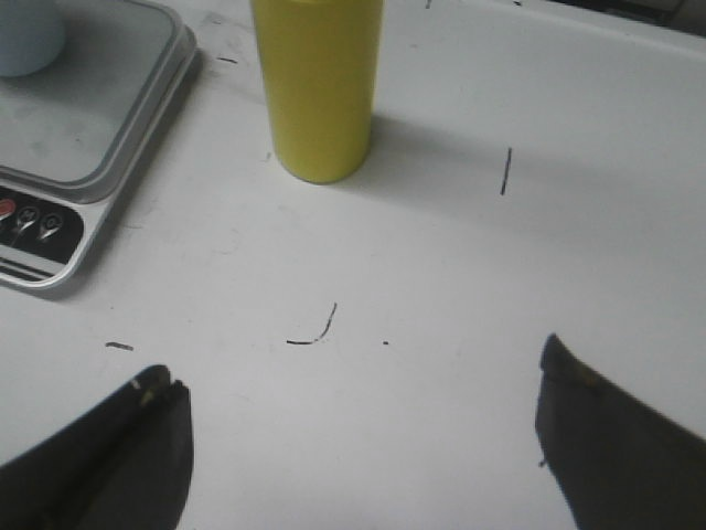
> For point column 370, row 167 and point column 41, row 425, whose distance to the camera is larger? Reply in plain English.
Comparing how far point column 370, row 167 and point column 41, row 425 are from the camera, the farther is point column 370, row 167.
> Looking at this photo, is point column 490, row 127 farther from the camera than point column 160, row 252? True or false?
true
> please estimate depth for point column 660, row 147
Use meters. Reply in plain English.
The depth of point column 660, row 147 is 0.376m.
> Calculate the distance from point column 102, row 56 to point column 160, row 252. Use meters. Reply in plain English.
Between point column 102, row 56 and point column 160, row 252, the distance is 0.127m.
